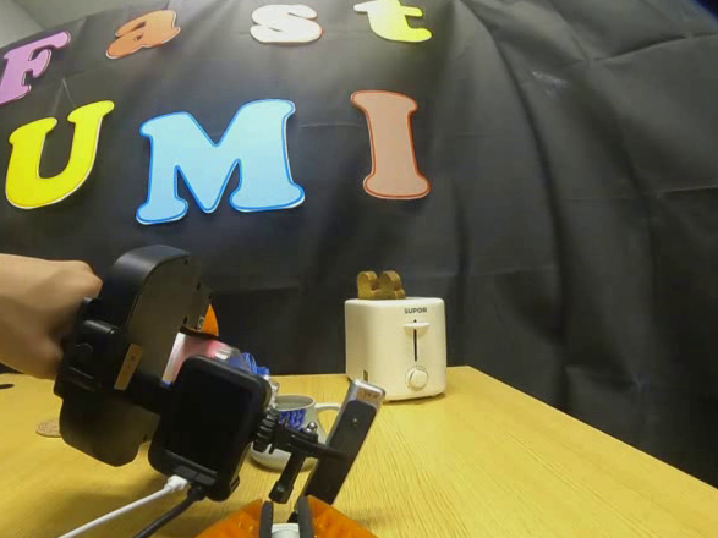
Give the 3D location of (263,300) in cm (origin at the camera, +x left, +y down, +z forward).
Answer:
(18.5, 6.7, 74.4)

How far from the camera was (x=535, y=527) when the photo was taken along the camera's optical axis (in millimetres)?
193

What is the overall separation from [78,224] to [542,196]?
99.8 centimetres

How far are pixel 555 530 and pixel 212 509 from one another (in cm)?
25.7

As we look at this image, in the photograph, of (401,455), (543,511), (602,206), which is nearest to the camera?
(543,511)

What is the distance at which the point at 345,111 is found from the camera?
83.0cm

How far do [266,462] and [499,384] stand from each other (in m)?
0.456

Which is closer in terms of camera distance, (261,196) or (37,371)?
(37,371)

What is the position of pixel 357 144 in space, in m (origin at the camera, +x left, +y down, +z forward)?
(-0.008, -0.309, 0.822)

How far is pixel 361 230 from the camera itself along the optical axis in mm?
802

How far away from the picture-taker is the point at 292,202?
2.532 feet

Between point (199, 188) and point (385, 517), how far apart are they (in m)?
0.728

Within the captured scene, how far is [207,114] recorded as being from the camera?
77.1 centimetres

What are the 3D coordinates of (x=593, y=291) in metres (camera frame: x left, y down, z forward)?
(-0.468, 0.026, 0.674)

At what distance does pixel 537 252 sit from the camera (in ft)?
2.550

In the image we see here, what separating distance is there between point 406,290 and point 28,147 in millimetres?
983

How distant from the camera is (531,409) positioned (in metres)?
0.473

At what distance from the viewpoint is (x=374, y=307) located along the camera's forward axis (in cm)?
56.2

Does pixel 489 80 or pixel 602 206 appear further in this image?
pixel 489 80

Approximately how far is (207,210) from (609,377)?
2.876ft

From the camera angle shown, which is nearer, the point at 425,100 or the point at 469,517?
the point at 469,517

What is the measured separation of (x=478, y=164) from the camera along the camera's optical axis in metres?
0.860

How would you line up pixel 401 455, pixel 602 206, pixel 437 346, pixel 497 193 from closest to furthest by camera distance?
1. pixel 401 455
2. pixel 437 346
3. pixel 602 206
4. pixel 497 193
